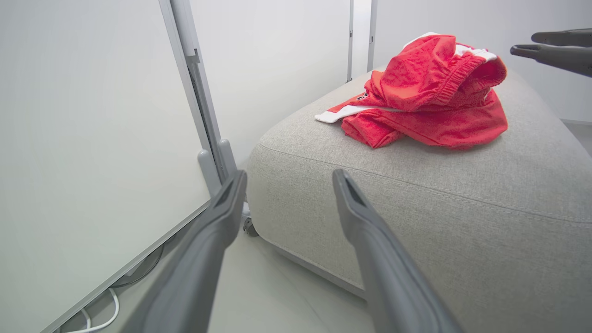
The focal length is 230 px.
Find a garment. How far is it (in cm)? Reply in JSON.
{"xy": [428, 101], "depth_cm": 25.8}
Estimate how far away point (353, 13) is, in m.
1.32
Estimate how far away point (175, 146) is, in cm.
57.5
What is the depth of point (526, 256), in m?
0.23
